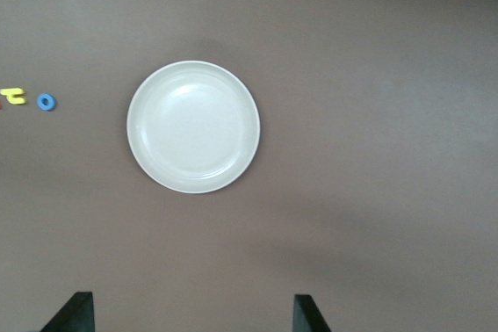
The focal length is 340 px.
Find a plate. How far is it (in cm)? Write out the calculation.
Position in the image: (192, 117)
Edge pixels: (127, 126), (259, 126)
Span in pixels = 259 - 127 = 132 px
Real span ≈ 19.9 cm
Distance from the camera = focal length × real span / span in pixels = 340 × 19.9 / 132 = 51.3 cm
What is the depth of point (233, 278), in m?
0.59
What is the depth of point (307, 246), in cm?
57.0
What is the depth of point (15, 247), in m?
0.59
